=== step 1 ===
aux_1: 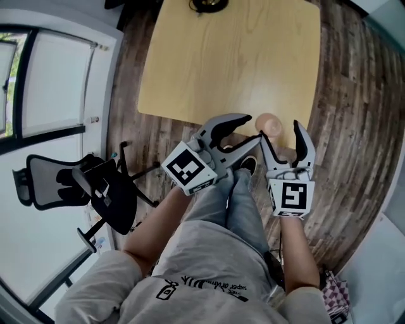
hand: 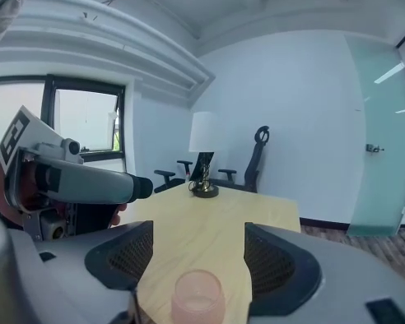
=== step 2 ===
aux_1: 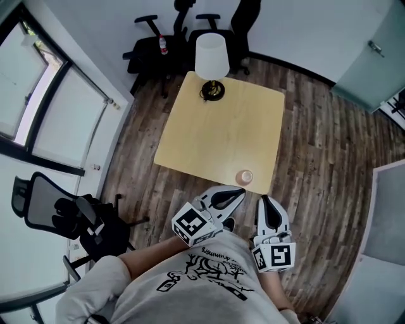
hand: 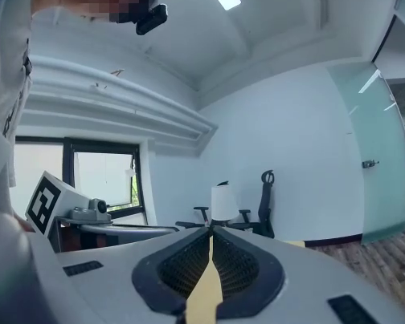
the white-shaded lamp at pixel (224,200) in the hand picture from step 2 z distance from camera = 2 ft
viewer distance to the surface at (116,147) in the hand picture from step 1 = 5 ft
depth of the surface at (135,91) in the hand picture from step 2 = 3 ft
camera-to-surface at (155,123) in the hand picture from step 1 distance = 5 ft
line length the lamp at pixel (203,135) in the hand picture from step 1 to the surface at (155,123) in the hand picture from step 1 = 4 ft
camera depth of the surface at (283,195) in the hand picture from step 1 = 4 ft
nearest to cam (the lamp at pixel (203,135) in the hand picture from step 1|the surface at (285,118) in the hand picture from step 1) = the lamp at pixel (203,135) in the hand picture from step 1
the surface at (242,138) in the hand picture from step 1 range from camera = 5 ft
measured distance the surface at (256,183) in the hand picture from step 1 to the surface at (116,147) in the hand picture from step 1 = 6 ft
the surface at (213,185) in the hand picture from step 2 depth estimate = 7 ft
